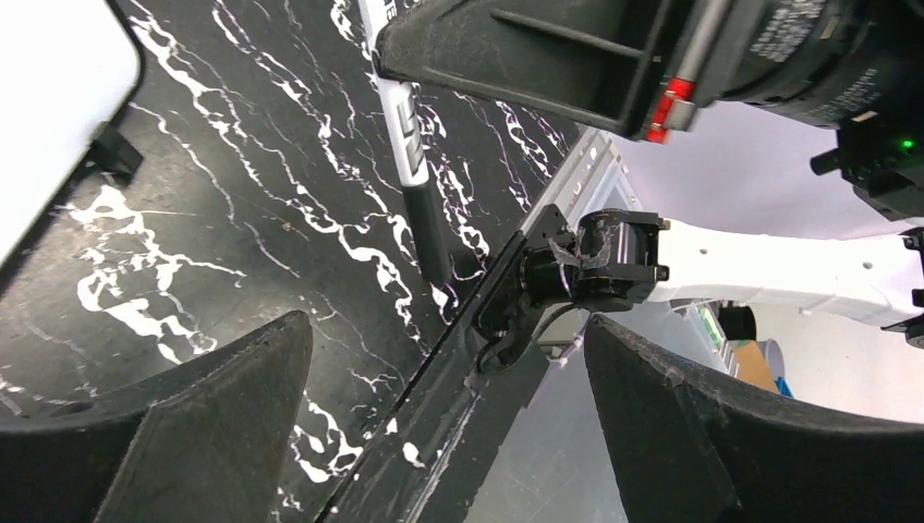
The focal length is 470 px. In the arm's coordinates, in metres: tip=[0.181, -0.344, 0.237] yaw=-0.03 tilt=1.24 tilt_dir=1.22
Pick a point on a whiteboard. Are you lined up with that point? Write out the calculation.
Whiteboard: at (44, 97)
Spot straight below the gripper: (225, 351)
Gap right in the image ≈ -0.111 m
Gap up in the image ≈ 0.111 m
Image right, in the arm's axes = (cos(yaw), sin(yaw)) = (cos(-0.03), sin(-0.03)) = (1.000, -0.030)
Image up, in the arm's axes = (-sin(yaw), cos(yaw)) = (0.030, 1.000)
Move = gap right × image right + gap up × image up = -0.111 × (1.000, -0.030) + 0.111 × (0.030, 1.000) = (-0.108, 0.114) m
Target = tip + move = (0.181, -0.344) + (-0.108, 0.114) = (0.073, -0.230) m
Distance to move = √((-0.108)² + 0.114²) = 0.157 m
Lined up (within 0.02 m)? 0.157 ≥ 0.02, so no
